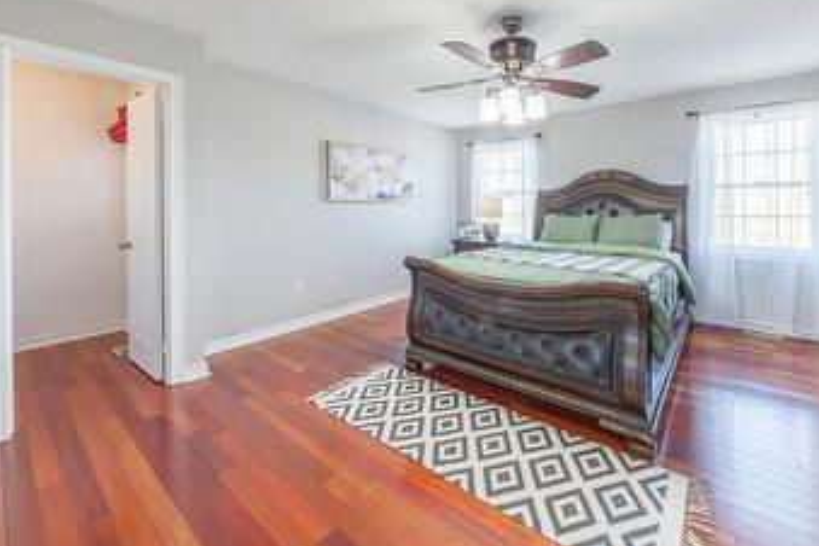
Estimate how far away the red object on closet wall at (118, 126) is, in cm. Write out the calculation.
Endpoints: (122, 104), (120, 144)
Real size ≈ 37.4 cm
Apparent size = √((122 - 120)² + (144 - 104)²) = 40 px
Focal length ≈ 420 px
Depth = focal length · real size / apparent size = 420 · 37.4 / 40 = 392.7 cm
